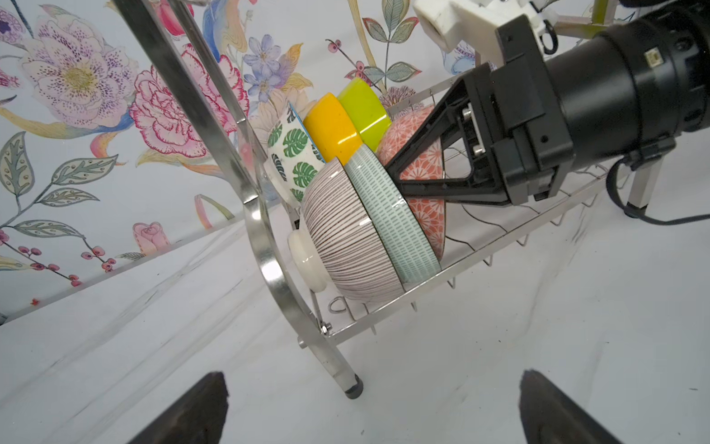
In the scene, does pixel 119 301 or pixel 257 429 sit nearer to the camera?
pixel 257 429

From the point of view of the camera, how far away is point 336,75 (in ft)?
1.52

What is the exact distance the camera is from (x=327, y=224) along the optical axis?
0.641 ft

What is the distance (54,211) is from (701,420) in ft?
2.37

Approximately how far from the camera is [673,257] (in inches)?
9.56

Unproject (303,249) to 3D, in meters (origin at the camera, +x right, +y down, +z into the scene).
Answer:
(-0.035, 0.017, 0.214)

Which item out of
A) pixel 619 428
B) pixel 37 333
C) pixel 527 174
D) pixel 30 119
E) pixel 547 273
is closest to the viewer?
pixel 527 174

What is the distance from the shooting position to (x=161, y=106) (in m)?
0.43

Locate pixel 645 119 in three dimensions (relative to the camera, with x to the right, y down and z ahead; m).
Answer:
(0.127, -0.042, 0.125)

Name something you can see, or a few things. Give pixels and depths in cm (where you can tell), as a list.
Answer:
- coral flower-patterned bowl (430,224): 19.7 cm
- two-tier steel wire dish rack (270,268)

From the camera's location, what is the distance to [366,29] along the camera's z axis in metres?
0.44

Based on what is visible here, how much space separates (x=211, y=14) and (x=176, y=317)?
0.35 meters

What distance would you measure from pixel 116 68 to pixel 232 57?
138 mm

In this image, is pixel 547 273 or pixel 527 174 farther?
pixel 547 273

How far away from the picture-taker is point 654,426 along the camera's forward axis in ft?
0.59

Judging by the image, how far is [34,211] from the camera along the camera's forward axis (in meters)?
0.46

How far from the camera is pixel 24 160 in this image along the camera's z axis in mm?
427

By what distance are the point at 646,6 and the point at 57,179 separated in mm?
634
